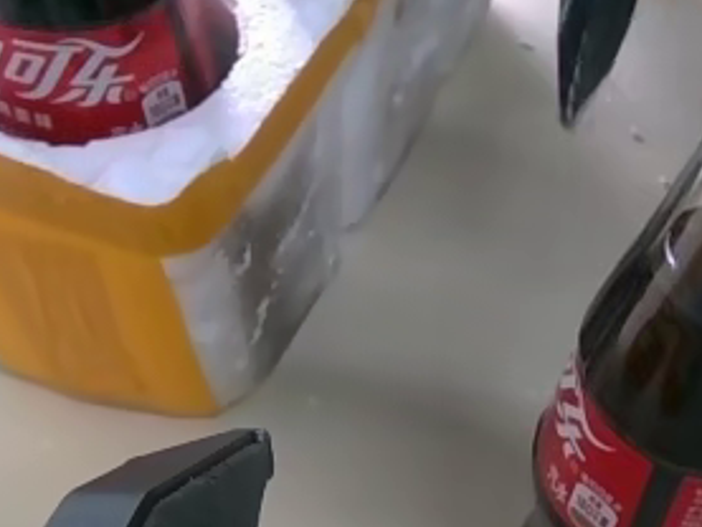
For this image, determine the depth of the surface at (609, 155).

Approximately 34.0 cm.

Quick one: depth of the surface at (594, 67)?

Approximately 26.2 cm.

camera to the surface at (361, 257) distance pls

Approximately 31.3 cm.

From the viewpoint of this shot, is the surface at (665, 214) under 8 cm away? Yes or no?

No.

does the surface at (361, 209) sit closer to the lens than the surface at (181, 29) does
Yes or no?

No.

